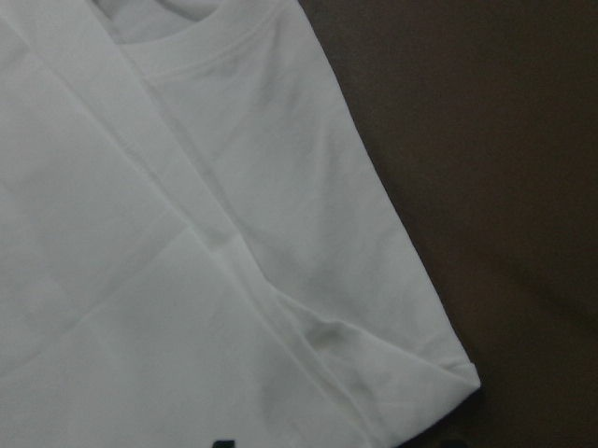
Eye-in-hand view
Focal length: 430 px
The surface at (40,369) lies at a distance from the surface at (242,151) of about 132 millimetres.
The distance between the camera and the surface at (249,21) comes out to 208 millimetres.
The surface at (139,334) lies at a distance from the surface at (249,21) of about 153 millimetres.
The z-distance from the camera to the surface at (40,369) is 192 millimetres.
The camera is separated from the surface at (515,48) by 181 millimetres.
